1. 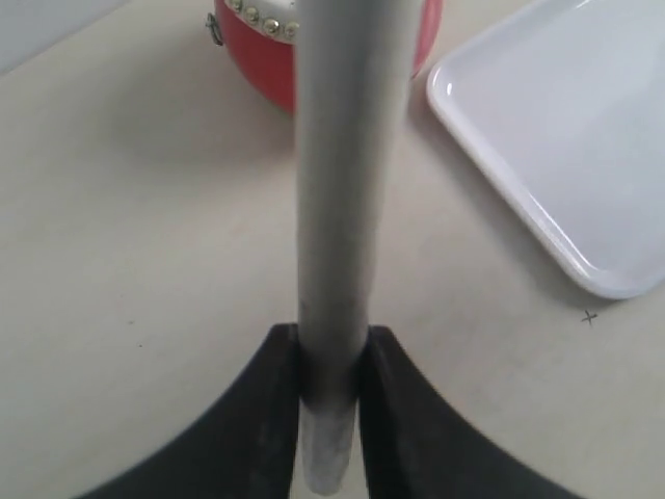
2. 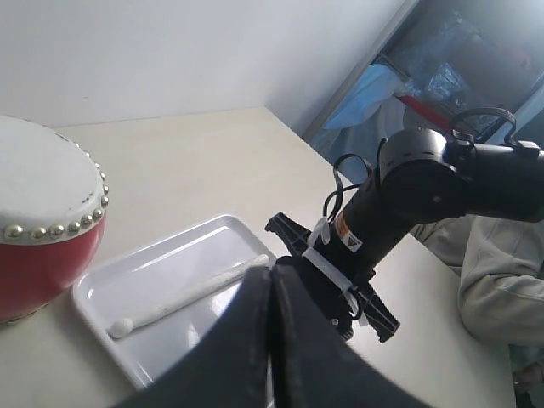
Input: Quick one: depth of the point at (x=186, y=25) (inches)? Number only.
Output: 21.8
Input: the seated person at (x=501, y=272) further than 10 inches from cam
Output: Yes
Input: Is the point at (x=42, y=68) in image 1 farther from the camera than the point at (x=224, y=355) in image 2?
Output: Yes
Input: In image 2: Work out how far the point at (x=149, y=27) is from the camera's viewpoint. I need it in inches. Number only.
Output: 19.7
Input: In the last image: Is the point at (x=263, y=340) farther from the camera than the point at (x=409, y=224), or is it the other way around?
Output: point at (x=409, y=224)
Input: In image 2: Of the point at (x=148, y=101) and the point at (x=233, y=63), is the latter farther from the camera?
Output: Yes
